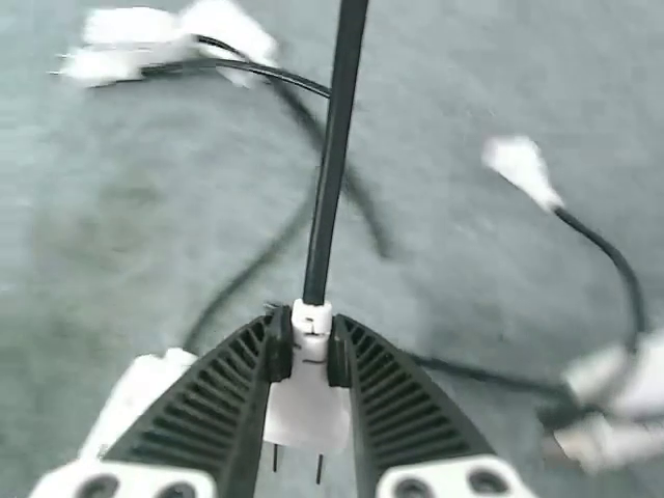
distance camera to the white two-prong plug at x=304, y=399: 12.4 cm
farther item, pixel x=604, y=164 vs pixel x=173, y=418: pixel x=604, y=164
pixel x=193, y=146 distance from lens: 26.1 cm
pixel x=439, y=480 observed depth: 7.5 cm
